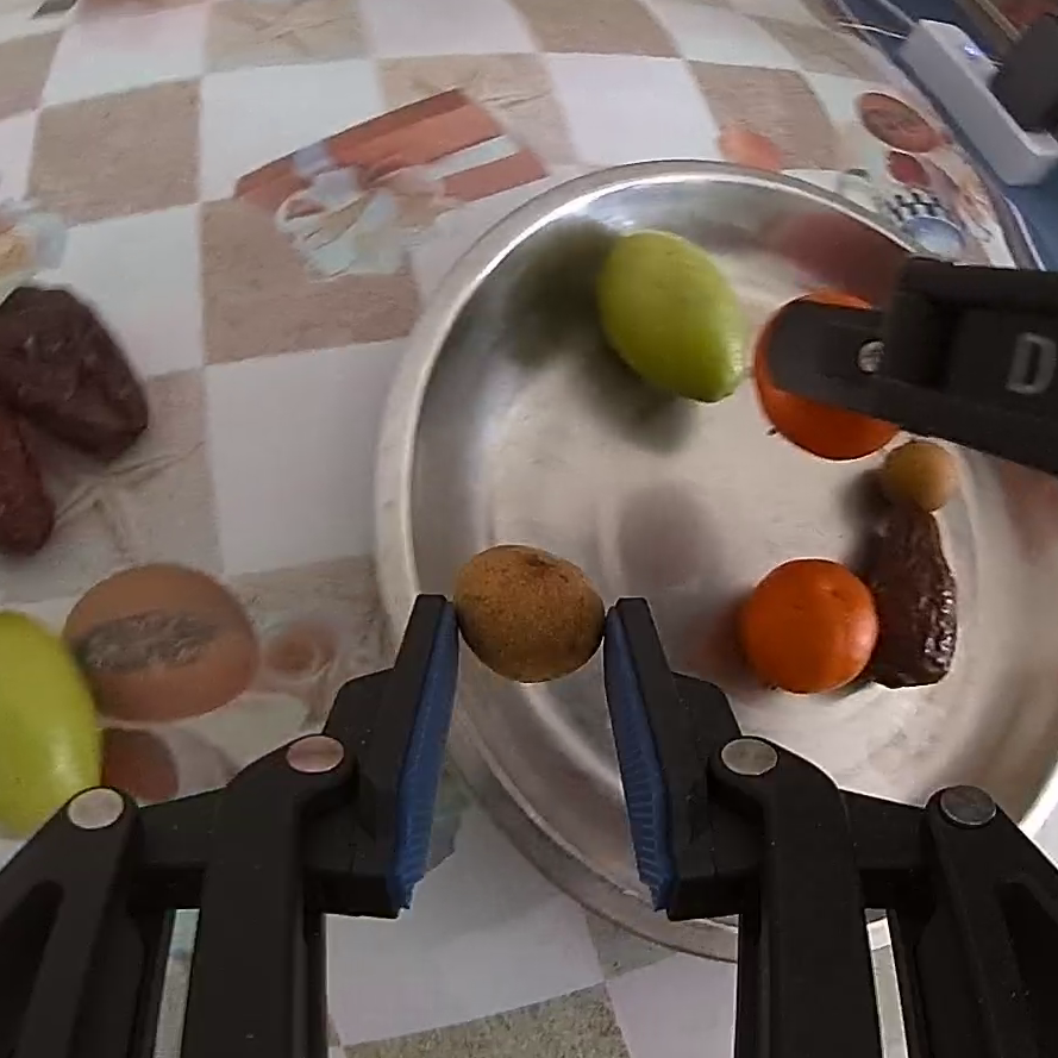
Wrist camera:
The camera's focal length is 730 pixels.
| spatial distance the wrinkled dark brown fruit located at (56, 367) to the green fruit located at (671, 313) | 0.164 m |
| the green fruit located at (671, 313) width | 0.051 m |
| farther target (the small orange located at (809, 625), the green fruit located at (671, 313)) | the green fruit |
